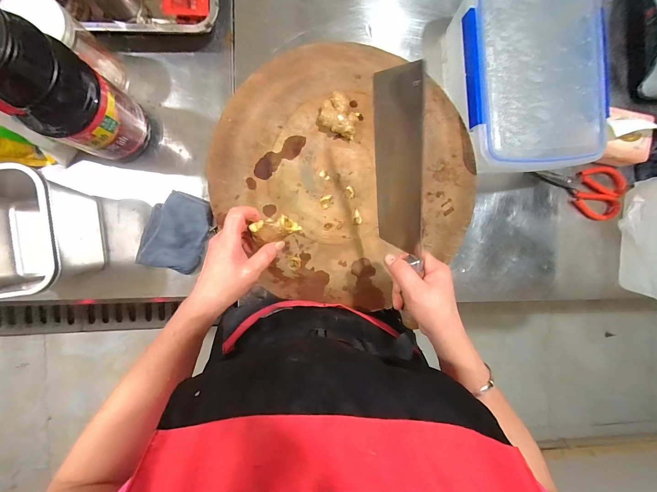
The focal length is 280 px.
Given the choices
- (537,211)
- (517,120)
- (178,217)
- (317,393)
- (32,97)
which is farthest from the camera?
(537,211)

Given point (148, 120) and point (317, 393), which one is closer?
point (317, 393)

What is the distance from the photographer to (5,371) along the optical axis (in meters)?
1.217

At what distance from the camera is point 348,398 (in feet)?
0.707

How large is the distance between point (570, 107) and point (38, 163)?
883 millimetres

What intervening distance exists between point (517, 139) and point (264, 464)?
0.506m

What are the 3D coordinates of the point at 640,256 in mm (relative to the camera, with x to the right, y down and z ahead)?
(605, 20, 540)

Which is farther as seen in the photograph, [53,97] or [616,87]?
[616,87]

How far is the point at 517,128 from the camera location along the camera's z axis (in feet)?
1.379

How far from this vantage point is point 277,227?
13.41 inches

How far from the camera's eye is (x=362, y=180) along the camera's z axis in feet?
1.482

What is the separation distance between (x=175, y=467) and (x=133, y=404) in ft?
0.523

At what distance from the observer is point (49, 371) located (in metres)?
1.210

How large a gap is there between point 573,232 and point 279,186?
2.129ft

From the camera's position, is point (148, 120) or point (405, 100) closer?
point (405, 100)

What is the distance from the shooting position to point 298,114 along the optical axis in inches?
17.18

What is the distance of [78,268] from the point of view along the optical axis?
1.471ft

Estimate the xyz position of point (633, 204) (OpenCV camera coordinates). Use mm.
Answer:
(581, -79, 530)

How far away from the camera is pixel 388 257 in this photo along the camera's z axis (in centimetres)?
34.8

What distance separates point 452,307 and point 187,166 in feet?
1.651

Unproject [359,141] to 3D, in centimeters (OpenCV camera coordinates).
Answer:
(5.0, -16.9, 45.0)

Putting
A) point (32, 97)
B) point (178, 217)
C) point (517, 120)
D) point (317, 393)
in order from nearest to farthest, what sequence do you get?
point (317, 393), point (32, 97), point (517, 120), point (178, 217)

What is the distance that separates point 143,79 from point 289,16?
0.936ft
